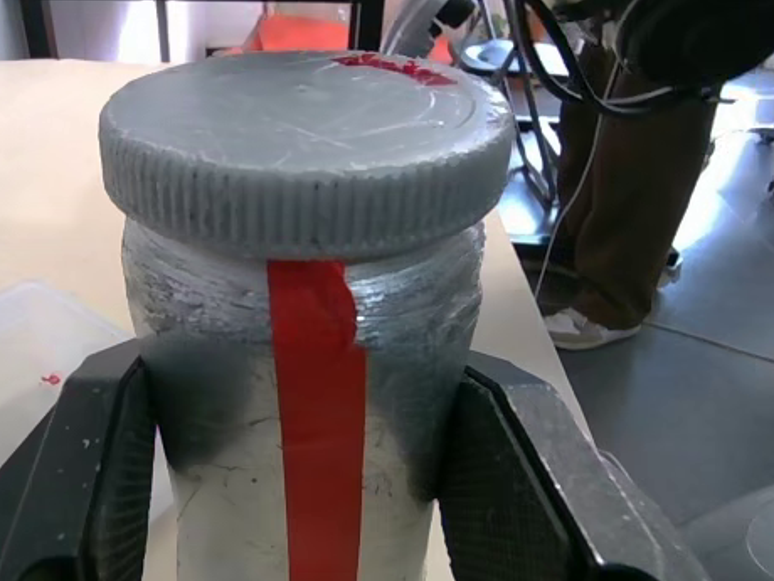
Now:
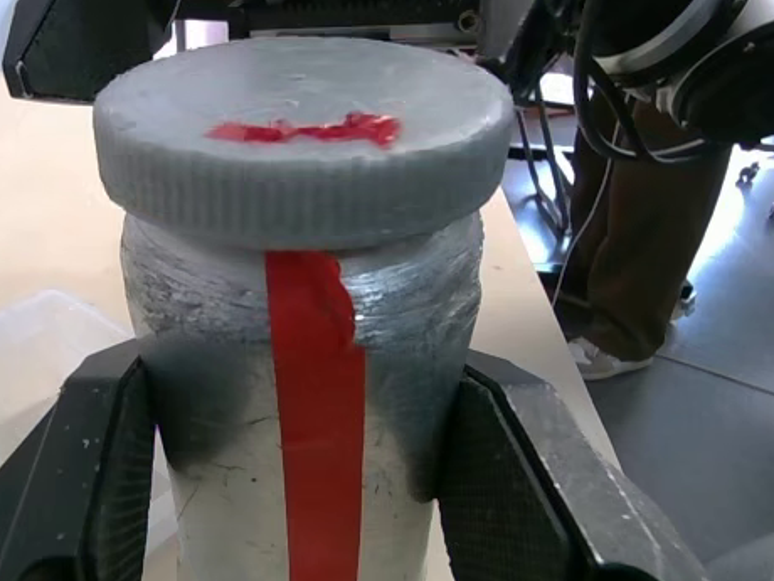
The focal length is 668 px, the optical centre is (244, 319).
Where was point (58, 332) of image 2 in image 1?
[38, 323]
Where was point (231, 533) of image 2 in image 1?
on the gripper
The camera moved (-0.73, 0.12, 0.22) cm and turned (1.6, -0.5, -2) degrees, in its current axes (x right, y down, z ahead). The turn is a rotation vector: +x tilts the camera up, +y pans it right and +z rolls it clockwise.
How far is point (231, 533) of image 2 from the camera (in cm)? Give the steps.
Same point in image 1: it moves with the camera, so can't triangulate
Depth: about 8.6 cm
